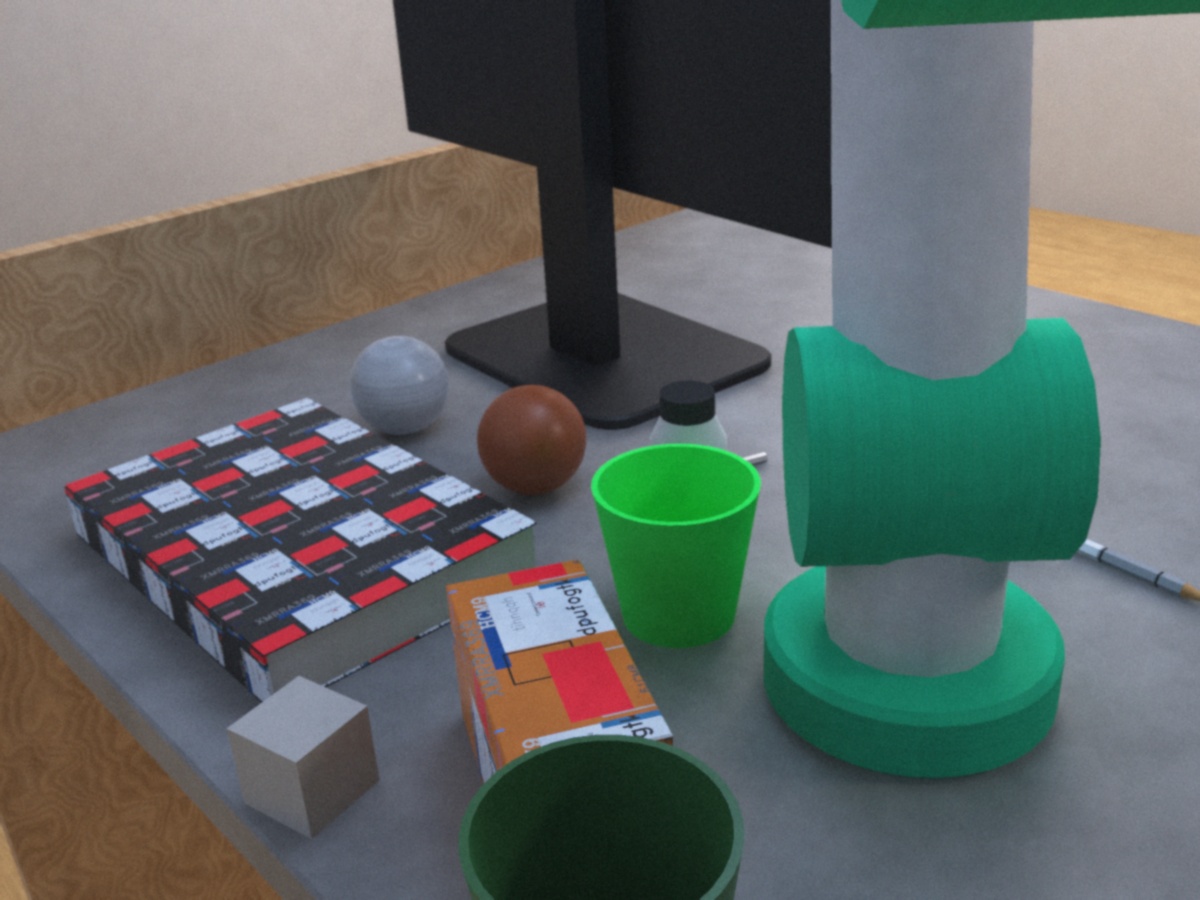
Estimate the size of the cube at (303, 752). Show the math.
Real size ~ 6.6 cm
Edges: (246, 803), (361, 703)
Size in the image = sqrt((361 - 246)**2 + (803 - 703)**2) = 152 px
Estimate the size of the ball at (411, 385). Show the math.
Real size ~ 6.5 cm
Edges: (349, 385), (448, 385)
Size in the image = 448 - 349 = 99 px
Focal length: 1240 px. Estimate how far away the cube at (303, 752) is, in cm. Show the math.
Distance from the camera = focal length * real size / size in the image = 1240 * 6.6 / 152 = 53.8 cm
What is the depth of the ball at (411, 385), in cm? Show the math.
Distance from the camera = focal length * real size / size in the image = 1240 * 6.5 / 99 = 81.4 cm
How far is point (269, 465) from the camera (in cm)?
73.8
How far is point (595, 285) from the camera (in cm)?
88.1
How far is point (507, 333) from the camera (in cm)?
97.5
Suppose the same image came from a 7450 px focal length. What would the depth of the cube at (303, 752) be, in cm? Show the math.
Distance from the camera = focal length * real size / size in the image = 7450 * 6.6 / 152 = 323.5 cm
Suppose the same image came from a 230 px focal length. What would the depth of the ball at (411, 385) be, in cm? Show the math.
Distance from the camera = focal length * real size / size in the image = 230 * 6.5 / 99 = 15.1 cm
